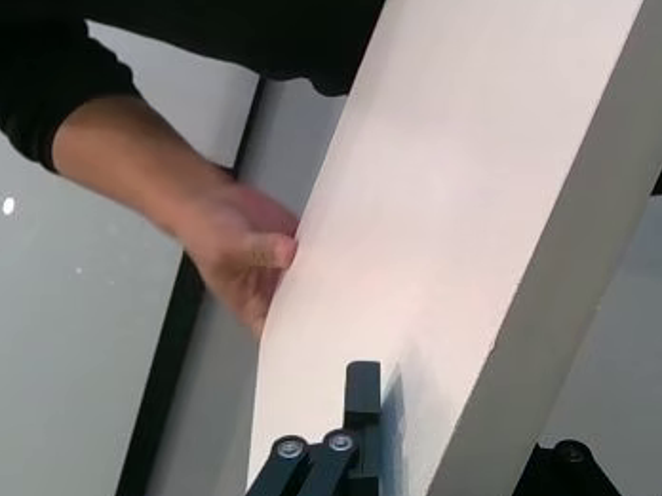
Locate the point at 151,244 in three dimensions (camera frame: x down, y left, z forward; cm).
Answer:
(-0.8, 30.9, 131.6)

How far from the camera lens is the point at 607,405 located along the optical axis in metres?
1.39

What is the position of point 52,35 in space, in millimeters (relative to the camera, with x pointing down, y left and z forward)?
(-173, 225, 606)

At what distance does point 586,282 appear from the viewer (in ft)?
0.43

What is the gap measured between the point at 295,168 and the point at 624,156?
47.02 inches

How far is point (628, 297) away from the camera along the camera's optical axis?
1329 millimetres

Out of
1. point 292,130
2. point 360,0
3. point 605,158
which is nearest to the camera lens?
point 605,158

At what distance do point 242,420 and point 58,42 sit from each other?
0.95 meters

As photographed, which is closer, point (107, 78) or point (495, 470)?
point (495, 470)

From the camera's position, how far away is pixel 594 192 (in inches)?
5.10

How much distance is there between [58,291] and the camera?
1.34m

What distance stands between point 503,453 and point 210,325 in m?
1.25

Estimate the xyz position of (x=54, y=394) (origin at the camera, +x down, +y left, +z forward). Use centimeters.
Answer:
(26.1, 49.5, 139.2)

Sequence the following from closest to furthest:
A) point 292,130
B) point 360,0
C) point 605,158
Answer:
point 605,158 < point 360,0 < point 292,130

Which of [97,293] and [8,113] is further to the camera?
[97,293]

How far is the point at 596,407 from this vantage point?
4.578 feet

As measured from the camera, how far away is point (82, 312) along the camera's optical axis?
135.0 cm

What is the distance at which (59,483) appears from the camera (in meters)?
1.44

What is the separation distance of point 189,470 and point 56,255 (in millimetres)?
471

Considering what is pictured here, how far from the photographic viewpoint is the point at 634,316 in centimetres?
134.0

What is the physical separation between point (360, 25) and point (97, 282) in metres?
0.90

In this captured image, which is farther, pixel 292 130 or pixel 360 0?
pixel 292 130

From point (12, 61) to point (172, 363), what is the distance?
2.820 feet
